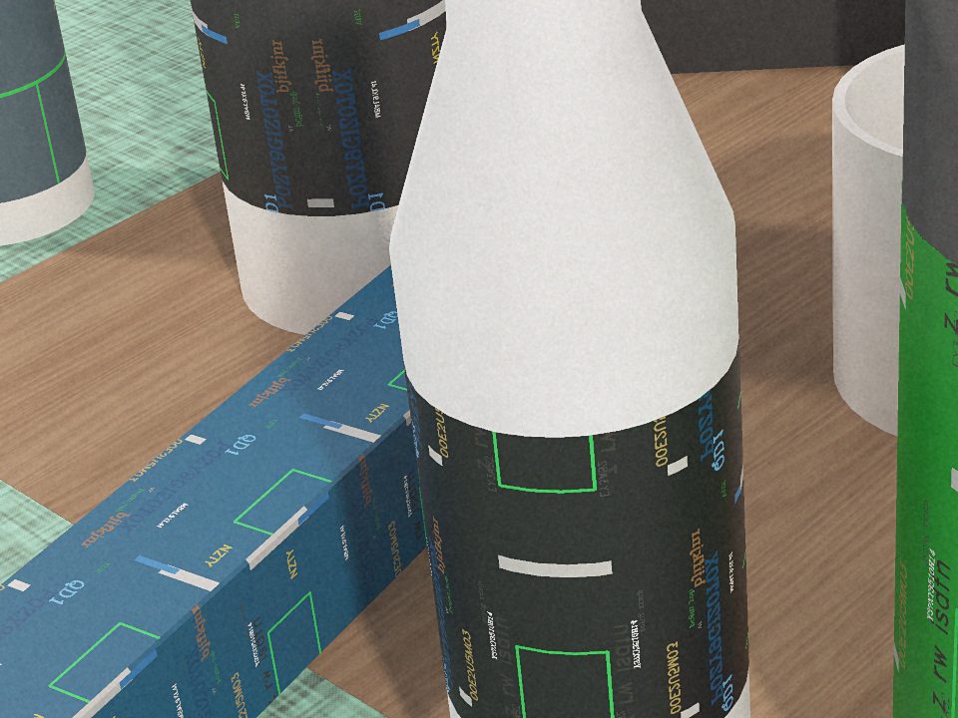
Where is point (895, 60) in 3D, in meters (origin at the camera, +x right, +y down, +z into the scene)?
(0.108, -0.078, 0.550)

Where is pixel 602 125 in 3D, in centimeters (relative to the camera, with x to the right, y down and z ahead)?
(2.0, -3.7, 33.6)

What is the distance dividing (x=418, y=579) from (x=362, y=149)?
13.0cm

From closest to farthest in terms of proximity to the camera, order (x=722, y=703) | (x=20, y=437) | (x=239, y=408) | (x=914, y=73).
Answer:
(x=914, y=73) → (x=722, y=703) → (x=239, y=408) → (x=20, y=437)

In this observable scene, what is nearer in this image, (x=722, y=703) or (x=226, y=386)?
(x=722, y=703)

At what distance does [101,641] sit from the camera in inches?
17.22

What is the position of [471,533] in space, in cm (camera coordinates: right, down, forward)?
(-0.1, 3.1, 37.3)

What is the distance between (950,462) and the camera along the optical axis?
34.0cm

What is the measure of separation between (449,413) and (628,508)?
0.114 ft

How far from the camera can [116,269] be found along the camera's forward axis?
25.83 inches

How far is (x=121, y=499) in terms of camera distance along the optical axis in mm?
480

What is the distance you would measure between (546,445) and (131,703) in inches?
4.97

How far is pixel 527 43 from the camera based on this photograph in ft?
1.086

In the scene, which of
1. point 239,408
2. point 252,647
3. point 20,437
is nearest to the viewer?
point 252,647

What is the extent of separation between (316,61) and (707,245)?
235mm

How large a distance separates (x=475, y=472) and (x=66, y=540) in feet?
0.459

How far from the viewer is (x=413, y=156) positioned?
0.358 m

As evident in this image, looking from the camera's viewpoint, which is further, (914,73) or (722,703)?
(722,703)

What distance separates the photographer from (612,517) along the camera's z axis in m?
0.363

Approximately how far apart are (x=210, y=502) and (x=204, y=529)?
0.010m

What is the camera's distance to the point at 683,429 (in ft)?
1.180

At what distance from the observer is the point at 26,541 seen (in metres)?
0.539
